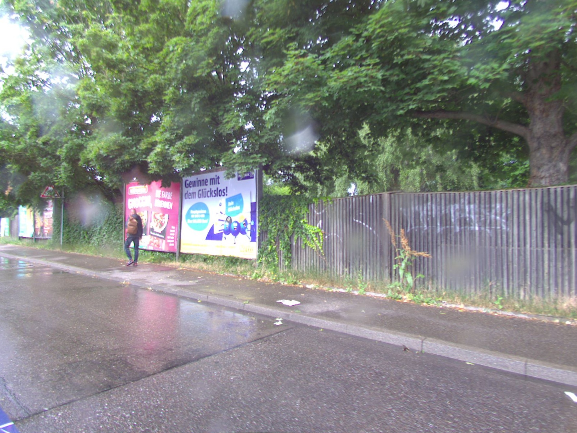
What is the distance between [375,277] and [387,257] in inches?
18.6

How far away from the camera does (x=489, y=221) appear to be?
6.46m

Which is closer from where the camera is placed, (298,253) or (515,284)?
(515,284)

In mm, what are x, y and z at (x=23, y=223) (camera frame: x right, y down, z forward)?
(-18188, 474, 23384)

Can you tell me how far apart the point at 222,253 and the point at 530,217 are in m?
7.39

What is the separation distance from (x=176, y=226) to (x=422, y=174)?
19496mm

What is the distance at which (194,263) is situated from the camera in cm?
1122

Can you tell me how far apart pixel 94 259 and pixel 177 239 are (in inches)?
181

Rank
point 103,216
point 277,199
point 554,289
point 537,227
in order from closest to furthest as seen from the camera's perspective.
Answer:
point 554,289, point 537,227, point 277,199, point 103,216

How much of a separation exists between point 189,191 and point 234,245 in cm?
285

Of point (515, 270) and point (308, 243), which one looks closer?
point (515, 270)

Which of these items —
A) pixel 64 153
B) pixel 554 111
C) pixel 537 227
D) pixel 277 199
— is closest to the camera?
pixel 537 227

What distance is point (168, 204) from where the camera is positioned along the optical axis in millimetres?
12442

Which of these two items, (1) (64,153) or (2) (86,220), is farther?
(2) (86,220)

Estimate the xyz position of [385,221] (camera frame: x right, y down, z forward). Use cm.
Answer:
(199, 11, 760)

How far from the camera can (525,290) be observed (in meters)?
6.11

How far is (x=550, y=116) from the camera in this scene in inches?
266

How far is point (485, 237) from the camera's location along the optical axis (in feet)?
21.2

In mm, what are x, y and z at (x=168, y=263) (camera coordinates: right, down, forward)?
(-3964, 1518, 11663)

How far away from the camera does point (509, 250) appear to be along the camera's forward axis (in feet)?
20.7

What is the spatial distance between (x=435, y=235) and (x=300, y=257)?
10.4 feet

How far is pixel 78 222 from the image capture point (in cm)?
1683

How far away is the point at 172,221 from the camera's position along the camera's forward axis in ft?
40.1
